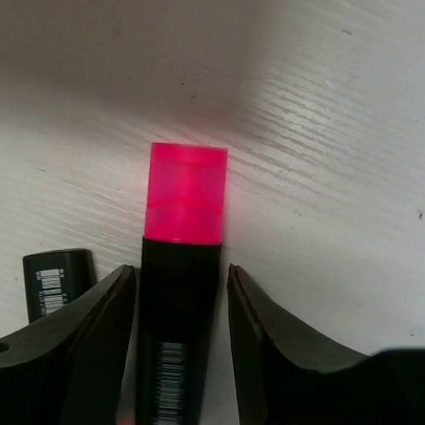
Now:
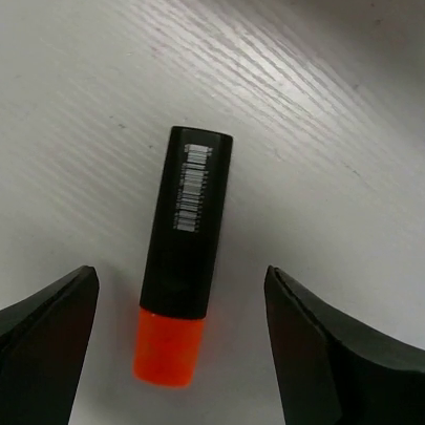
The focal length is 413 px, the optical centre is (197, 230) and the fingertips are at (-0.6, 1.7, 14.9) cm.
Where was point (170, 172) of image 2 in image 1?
[31, 303]
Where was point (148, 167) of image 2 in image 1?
[19, 300]
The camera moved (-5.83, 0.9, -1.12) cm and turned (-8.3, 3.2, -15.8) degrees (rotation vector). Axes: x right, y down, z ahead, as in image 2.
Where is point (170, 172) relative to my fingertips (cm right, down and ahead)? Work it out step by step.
In image 1: (31, 303)
Lens distortion: small
Corrected for the turn = (31, 303) rotated by (8.3, -3.2, 15.8) degrees = (-1, 192)
Shift in x = -1 - 170 = -171 px
Pixels from centre = -1 - 197 = -198 px
Depth = (focal length * move right - pixels from centre * move ahead) / shift = (413 * (-5.83) - (-198) * (-1.12)) / (-171) = (-2407.79 - 221.76) / (-171) = -2629.55 / (-171) = 15.4 cm
Right of the camera = (x - centre x) * depth / focal length = (170 - 197) * 15.4 / 413 = -1.0 cm
Down from the camera = (y - centre y) * depth / focal length = (172 - 230) * 15.4 / 413 = -2.2 cm
From the fingertips = (right, down, depth) - fingertips = (-1.0, -2.2, 15.4) - (-0.6, 1.7, 14.9) = (-0.4, -3.9, 0.5) cm
Between the fingers? no
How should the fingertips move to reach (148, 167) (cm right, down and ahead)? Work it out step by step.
In image 1: (19, 300)
Lens distortion: small
Corrected for the turn = (19, 300) rotated by (8.3, -3.2, 15.8) degrees = (-12, 186)
Shift in x = -12 - 148 = -160 px
Pixels from centre = -12 - 197 = -209 px
Depth = (focal length * move right - pixels from centre * move ahead) / shift = (413 * (-5.83) - (-209) * (-1.12)) / (-160) = (-2407.79 - 234.08) / (-160) = -2641.87 / (-160) = 16.5 cm
Right of the camera = (x - centre x) * depth / focal length = (148 - 197) * 16.5 / 413 = -2.0 cm
Down from the camera = (y - centre y) * depth / focal length = (167 - 230) * 16.5 / 413 = -2.5 cm
From the fingertips = (right, down, depth) - fingertips = (-2.0, -2.5, 16.5) - (-0.6, 1.7, 14.9) = (-1.4, -4.2, 1.6) cm
Between the fingers? no
